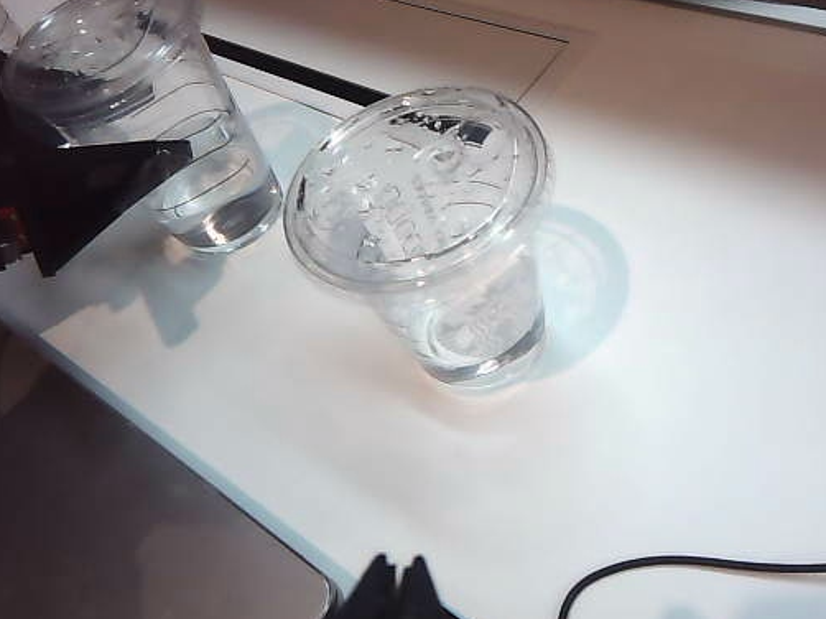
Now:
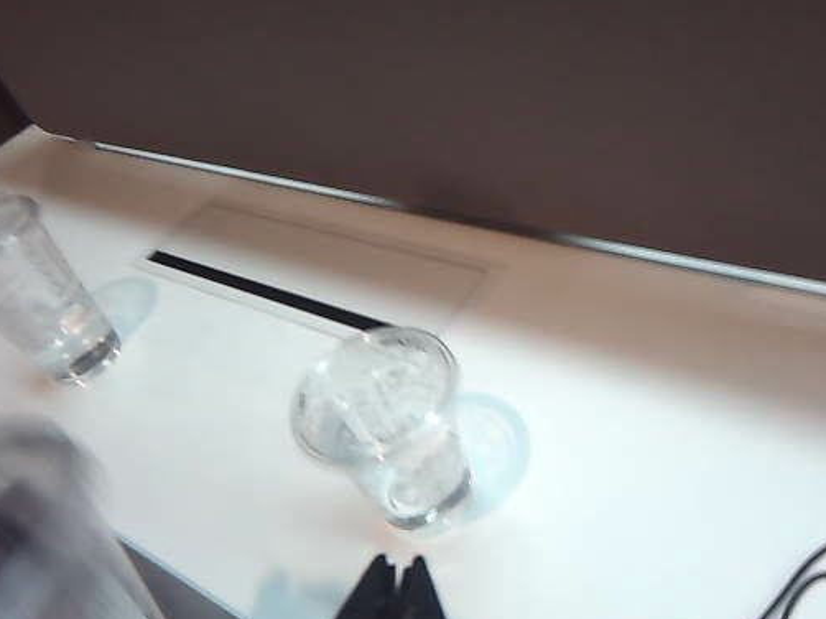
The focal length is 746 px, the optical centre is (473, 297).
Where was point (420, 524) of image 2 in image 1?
[471, 376]
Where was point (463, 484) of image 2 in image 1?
[535, 328]
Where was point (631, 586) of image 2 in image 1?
[784, 488]
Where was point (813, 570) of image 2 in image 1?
out of view
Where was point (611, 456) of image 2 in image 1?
[751, 300]
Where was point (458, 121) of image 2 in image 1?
out of view
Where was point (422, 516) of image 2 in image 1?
[474, 366]
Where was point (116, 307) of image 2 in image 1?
hidden
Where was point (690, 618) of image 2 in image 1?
out of view
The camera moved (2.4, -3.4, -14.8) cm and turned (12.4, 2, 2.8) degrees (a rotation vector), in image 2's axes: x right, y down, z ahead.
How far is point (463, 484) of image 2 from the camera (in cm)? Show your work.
In image 1: (535, 328)
Lens distortion: small
Without the rotation = (535, 328) rotated by (-12.4, -2, -2.8) degrees = (516, 491)
Parallax in x = 516 − 463 = 53 px
Pixels from centre = 516 − 473 = 43 px
Depth = (focal length × move right − pixels from centre × move ahead) / parallax = (746 × 2.4 − 43 × (-14.8)) / 53 = (1790.4 − (-636.4)) / 53 = 2426.8 / 53 = 45.8 cm
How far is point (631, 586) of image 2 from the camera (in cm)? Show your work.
In image 1: (784, 488)
Lens distortion: small
Without the rotation = (784, 488) rotated by (-12.4, -2, -2.8) degrees = (791, 652)
Parallax in x = 791 − 631 = 160 px
Pixels from centre = 791 − 473 = 318 px
Depth = (focal length × move right − pixels from centre × move ahead) / parallax = (746 × 2.4 − 318 × (-14.8)) / 160 = (1790.4 − (-4706.4)) / 160 = 6496.8 / 160 = 40.6 cm
